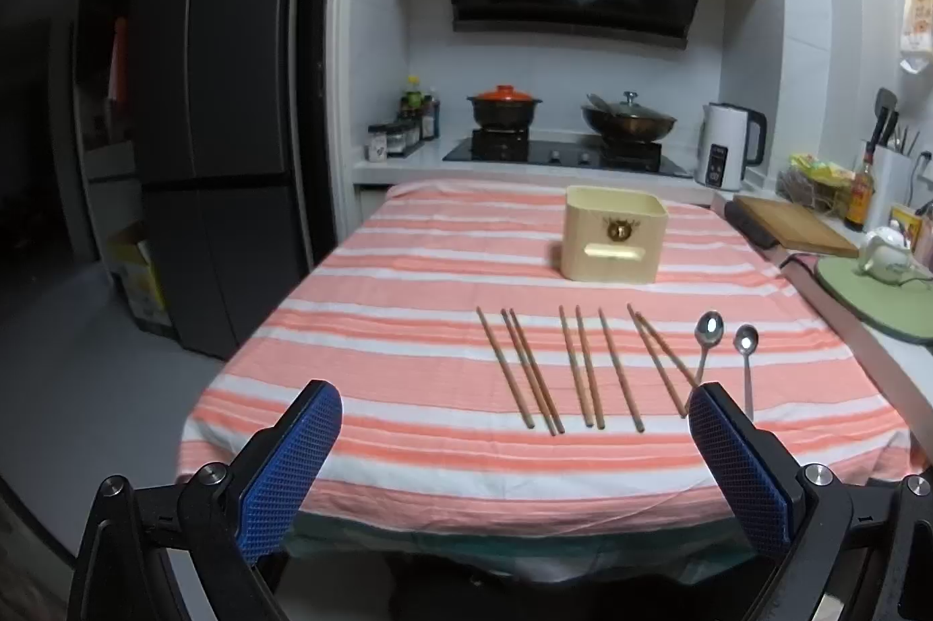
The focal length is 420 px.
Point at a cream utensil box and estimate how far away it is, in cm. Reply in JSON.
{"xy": [615, 230], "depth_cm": 62.3}
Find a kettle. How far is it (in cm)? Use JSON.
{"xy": [724, 153], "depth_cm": 101.7}
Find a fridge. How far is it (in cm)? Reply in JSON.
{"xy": [207, 50], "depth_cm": 90.6}
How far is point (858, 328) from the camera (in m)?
0.449
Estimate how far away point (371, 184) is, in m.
1.121
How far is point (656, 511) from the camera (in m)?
0.300
